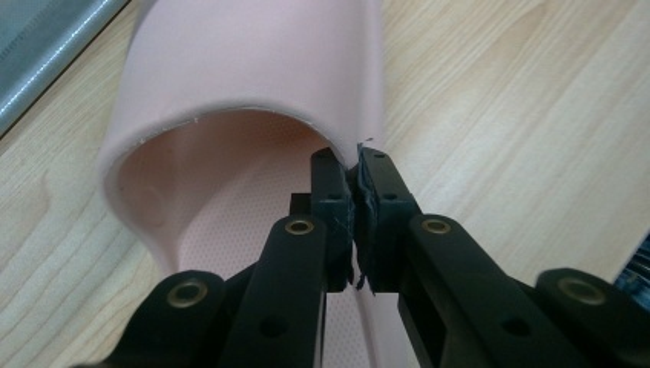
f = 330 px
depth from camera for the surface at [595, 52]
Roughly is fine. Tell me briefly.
Measured from the camera, the surface at [595, 52] is 18cm away.
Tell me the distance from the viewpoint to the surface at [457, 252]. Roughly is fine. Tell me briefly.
Measured from the camera, the surface at [457, 252] is 7cm away.
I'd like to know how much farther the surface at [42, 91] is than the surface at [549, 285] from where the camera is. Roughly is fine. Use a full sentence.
From the camera, the surface at [42, 91] is more distant than the surface at [549, 285] by 10cm.
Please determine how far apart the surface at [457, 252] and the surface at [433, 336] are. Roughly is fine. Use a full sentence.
The distance from the surface at [457, 252] to the surface at [433, 336] is 2cm.
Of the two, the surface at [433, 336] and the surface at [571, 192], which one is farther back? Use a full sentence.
Of the surface at [433, 336] and the surface at [571, 192], the more distant from the viewpoint is the surface at [571, 192].
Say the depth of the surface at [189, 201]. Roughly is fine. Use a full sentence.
The image puts the surface at [189, 201] at a depth of 16cm.
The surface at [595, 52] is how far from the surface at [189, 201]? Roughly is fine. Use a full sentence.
The surface at [595, 52] lies at a distance from the surface at [189, 201] of about 23cm.
